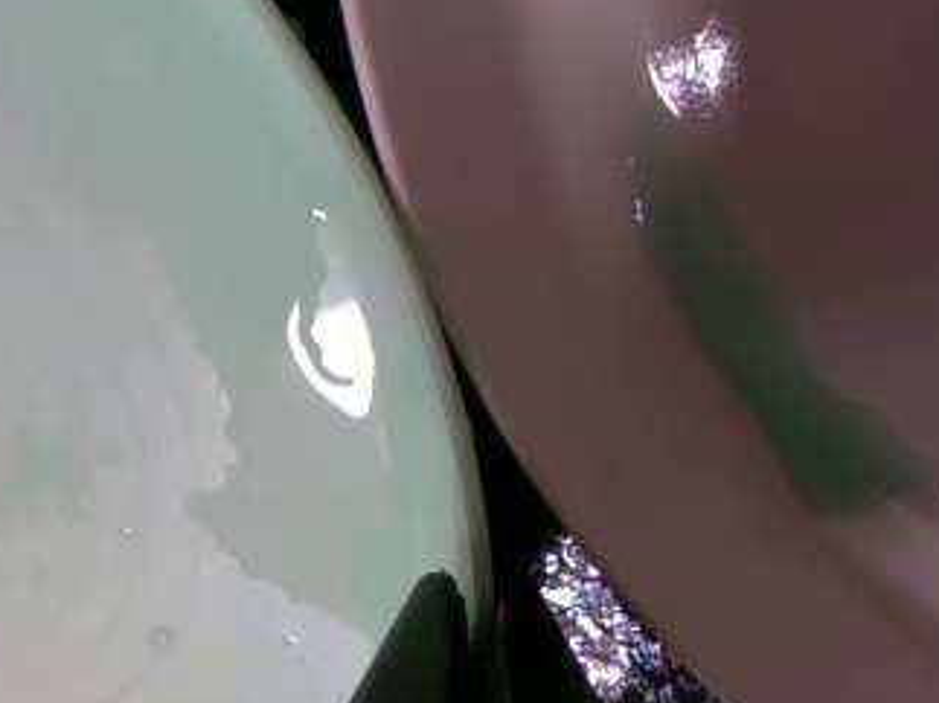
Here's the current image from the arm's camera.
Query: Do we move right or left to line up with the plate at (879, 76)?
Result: right
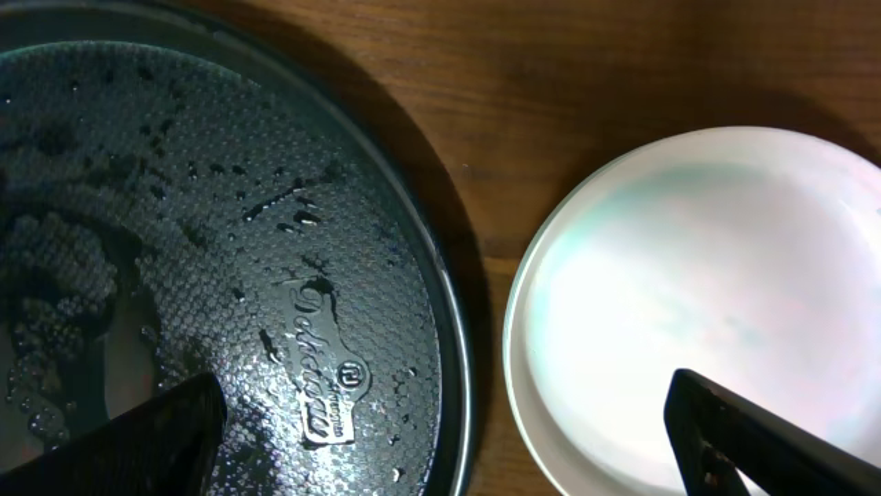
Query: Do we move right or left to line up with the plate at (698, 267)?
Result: right
